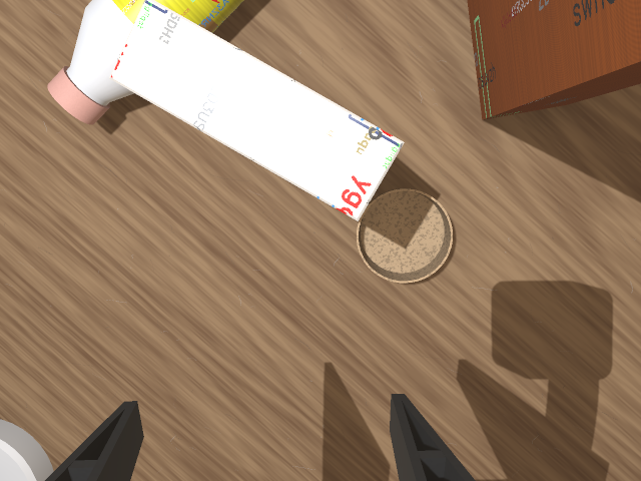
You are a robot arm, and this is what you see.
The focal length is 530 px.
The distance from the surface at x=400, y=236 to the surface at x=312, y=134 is 13.7 cm.
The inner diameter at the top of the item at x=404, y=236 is 4.9 cm.
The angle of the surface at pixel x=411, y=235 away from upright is 90 deg.
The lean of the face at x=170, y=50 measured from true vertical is 90 deg.
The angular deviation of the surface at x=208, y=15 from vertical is 21 deg.
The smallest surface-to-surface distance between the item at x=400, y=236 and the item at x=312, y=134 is 0.5 cm.
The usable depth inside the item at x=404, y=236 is 1.8 cm.
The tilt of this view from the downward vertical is 10 deg.
